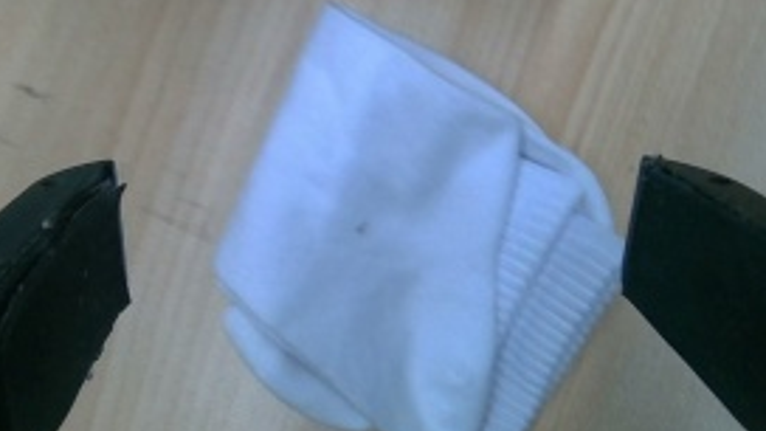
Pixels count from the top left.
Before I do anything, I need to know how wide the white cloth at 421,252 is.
10.5 centimeters

